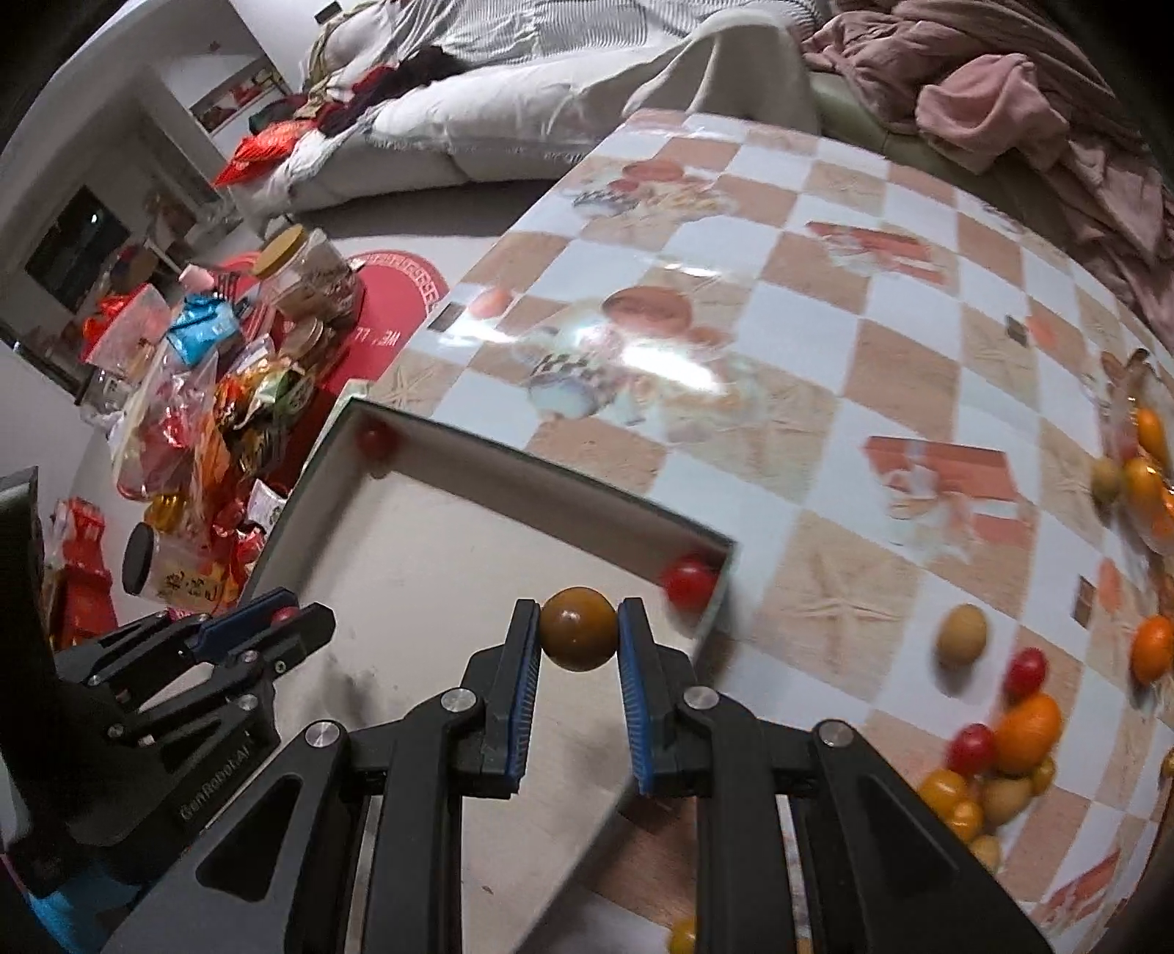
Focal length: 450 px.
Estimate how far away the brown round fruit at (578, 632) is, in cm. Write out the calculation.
Physical size ≈ 2.2 cm
Endpoints: (578, 586), (578, 672)
Size in pixels = 672 - 586 = 86 px
Distance from the camera = focal length × physical size / size in pixels = 450 × 2.2 / 86 = 11.5 cm
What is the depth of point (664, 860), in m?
0.139
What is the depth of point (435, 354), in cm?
26.8
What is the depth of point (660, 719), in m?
0.070
